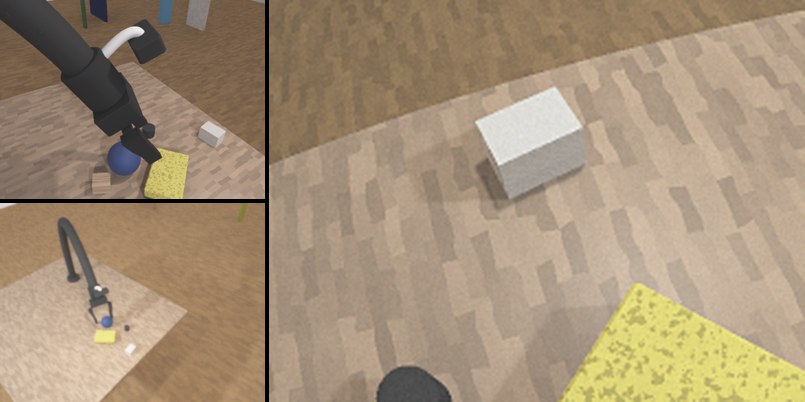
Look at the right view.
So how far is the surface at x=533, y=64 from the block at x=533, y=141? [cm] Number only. 110.2
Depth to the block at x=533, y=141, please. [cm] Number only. 28.9
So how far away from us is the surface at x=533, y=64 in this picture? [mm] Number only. 1351
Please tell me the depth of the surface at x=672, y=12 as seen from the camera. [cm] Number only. 139.7
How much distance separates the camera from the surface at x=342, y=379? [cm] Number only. 27.2
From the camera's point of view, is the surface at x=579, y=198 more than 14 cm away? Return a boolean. true
